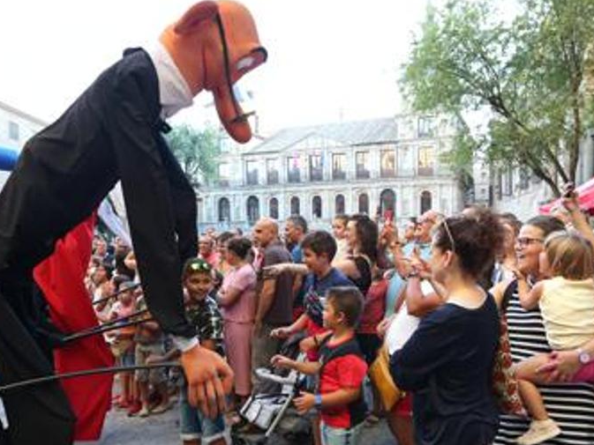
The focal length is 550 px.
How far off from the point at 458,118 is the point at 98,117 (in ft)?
48.7

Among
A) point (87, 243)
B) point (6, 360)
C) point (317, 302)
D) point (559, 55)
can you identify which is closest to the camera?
point (6, 360)

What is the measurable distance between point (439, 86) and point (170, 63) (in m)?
13.9

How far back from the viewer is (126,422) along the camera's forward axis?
500 cm

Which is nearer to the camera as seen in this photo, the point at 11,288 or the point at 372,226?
the point at 11,288

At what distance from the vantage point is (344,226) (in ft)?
19.7

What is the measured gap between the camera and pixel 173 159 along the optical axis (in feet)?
8.20

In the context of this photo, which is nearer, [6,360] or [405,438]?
[6,360]

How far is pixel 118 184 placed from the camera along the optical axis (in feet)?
9.65

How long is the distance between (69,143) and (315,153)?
5581cm

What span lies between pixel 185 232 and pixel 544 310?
5.75ft

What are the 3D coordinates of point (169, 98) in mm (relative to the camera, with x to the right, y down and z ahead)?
(-516, -507, 2303)

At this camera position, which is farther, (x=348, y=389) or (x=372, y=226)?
(x=372, y=226)

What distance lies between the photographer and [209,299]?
376cm

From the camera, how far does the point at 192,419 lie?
11.1 feet

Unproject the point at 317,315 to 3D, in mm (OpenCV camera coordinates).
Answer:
(148, 660, 3859)

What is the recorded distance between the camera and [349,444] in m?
2.90

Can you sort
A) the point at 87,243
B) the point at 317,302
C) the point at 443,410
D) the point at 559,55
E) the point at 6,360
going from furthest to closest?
1. the point at 559,55
2. the point at 317,302
3. the point at 87,243
4. the point at 6,360
5. the point at 443,410

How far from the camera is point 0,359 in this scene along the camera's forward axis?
2555mm

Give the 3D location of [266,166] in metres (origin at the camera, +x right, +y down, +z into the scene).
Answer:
(-3.22, -5.99, 59.27)

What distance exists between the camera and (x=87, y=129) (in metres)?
2.28

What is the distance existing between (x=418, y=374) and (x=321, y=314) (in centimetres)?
167

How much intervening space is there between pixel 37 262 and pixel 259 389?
2158 mm
